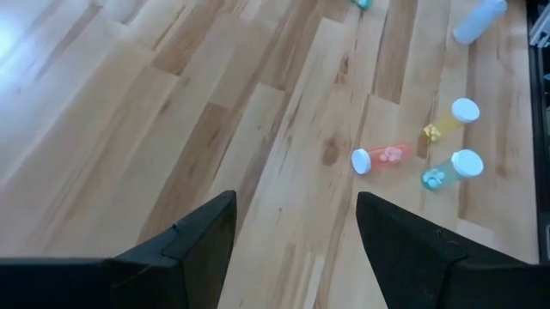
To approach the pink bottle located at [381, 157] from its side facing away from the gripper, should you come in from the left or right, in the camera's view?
right

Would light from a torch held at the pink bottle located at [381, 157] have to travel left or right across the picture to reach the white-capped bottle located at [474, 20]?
right

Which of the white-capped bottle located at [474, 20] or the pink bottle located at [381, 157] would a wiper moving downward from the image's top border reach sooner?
the white-capped bottle

